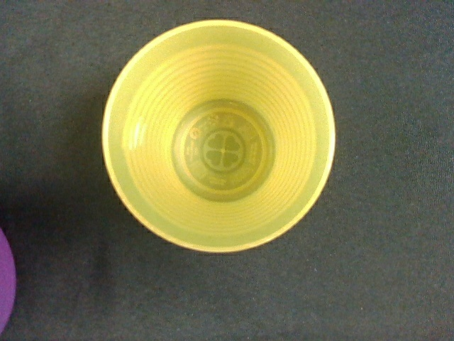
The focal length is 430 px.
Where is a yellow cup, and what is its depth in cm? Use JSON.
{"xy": [218, 126], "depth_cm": 22.7}
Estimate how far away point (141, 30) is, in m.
0.229
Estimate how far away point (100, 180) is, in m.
0.229
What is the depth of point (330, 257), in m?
0.226
